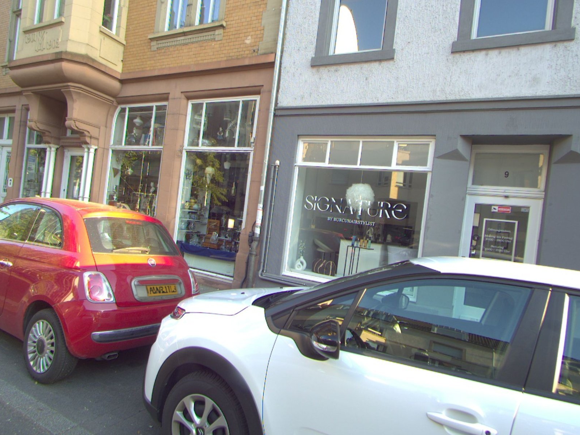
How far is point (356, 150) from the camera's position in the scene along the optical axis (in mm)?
6416

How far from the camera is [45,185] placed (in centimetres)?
1161

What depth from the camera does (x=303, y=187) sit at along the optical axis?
7.11 m

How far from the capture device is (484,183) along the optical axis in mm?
5846

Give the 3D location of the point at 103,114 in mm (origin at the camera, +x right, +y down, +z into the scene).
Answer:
(-4734, -2506, 8963)

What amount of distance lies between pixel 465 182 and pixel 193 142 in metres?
5.72

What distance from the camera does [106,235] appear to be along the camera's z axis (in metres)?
3.25

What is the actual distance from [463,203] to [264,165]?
139 inches

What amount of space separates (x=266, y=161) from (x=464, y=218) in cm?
344

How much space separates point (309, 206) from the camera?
782 centimetres

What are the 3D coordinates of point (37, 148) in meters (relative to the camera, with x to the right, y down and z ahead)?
(-7.75, -2.05, 10.73)

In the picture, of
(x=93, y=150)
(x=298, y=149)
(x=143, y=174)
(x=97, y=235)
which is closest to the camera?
(x=97, y=235)

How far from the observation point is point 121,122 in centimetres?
939

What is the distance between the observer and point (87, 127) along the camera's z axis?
8620 mm

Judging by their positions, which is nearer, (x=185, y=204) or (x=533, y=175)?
(x=533, y=175)

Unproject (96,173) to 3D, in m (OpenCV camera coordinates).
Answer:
(-4.92, -1.08, 8.93)

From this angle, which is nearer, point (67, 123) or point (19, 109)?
point (67, 123)

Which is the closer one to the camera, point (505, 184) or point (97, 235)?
point (97, 235)

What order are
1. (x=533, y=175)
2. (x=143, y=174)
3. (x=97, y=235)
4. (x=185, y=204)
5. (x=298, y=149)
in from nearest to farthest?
(x=97, y=235) < (x=533, y=175) < (x=298, y=149) < (x=185, y=204) < (x=143, y=174)

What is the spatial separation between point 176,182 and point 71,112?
10.3 ft

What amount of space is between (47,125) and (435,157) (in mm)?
9511

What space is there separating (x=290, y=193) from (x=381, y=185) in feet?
16.9

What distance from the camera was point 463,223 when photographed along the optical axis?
218 inches
